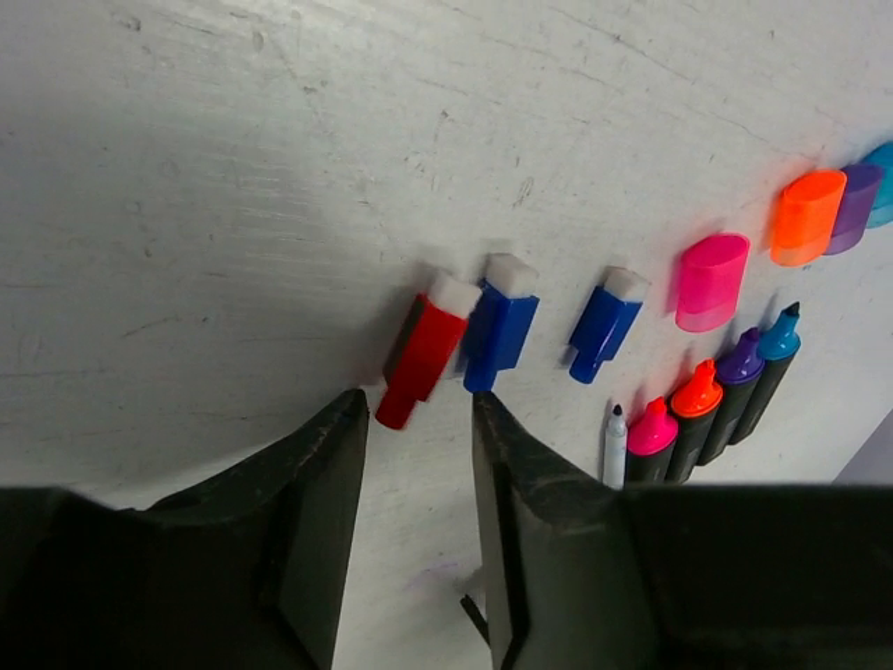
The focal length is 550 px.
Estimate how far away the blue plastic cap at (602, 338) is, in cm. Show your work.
Physical span ≈ 1.5 cm
Edges: (577, 325), (618, 346)
Apparent span = sqrt((618 - 577)^2 + (346 - 325)^2) = 46 px
Distance from the camera = focal length * physical span / apparent span = 550 * 1.5 / 46 = 17.9 cm
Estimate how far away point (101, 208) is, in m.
0.094
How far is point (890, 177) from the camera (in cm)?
22.6
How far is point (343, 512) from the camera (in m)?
0.123
